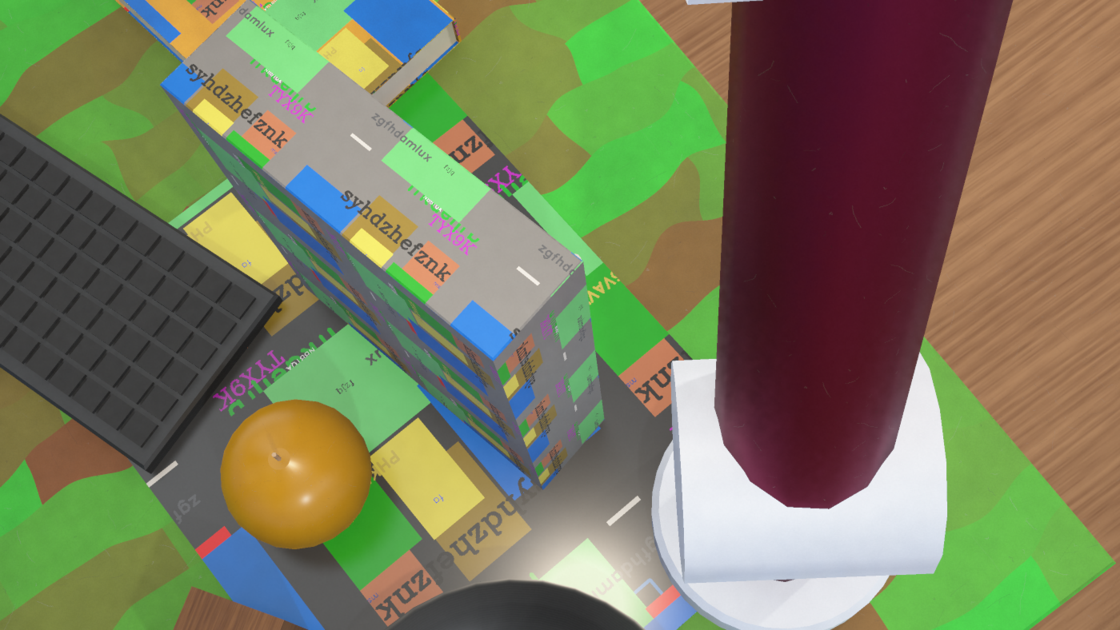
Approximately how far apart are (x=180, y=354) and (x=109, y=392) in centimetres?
4.7

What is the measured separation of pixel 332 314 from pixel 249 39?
0.269 meters

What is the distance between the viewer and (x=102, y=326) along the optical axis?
819 mm

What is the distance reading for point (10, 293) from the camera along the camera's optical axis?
83.4 cm

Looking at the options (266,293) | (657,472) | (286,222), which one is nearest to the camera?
(286,222)

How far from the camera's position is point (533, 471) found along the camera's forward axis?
29.36 inches

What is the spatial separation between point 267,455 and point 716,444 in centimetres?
26.3

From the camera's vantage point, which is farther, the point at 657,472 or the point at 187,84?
the point at 657,472

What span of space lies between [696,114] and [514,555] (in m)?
0.301

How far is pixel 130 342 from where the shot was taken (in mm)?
815

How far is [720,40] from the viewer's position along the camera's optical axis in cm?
182.0

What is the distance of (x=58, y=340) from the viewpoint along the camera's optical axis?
818 millimetres

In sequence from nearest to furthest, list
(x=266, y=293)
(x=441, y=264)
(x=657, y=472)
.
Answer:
(x=441, y=264)
(x=657, y=472)
(x=266, y=293)

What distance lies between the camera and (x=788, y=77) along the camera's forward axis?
0.388 meters

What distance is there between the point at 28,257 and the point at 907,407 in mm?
550

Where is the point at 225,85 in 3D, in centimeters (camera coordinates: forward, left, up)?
(58.4, 14.5, 9.9)

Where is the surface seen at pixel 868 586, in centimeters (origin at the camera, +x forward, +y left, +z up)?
(72.4, -16.6, -14.6)

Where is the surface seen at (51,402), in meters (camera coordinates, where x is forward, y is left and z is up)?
(0.811, 0.306, -0.053)

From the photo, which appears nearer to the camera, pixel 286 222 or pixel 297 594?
pixel 286 222

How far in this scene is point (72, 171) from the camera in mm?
858

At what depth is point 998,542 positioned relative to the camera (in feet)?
2.503

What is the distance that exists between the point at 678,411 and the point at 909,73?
25.5 cm
